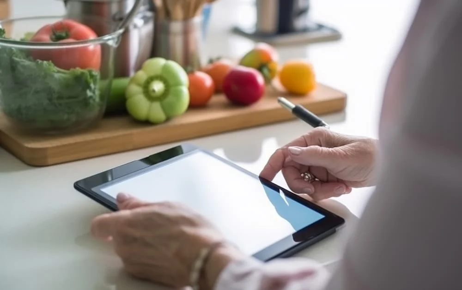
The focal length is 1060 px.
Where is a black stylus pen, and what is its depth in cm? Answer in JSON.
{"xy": [302, 113], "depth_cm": 119.5}
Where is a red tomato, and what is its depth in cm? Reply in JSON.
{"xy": [68, 53], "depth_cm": 116.1}
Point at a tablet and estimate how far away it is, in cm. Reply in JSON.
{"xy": [220, 199], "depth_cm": 106.1}
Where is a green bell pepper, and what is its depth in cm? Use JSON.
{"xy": [158, 91], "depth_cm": 123.1}
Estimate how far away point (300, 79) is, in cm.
133.3
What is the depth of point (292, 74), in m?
1.338
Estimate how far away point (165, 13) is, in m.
1.358
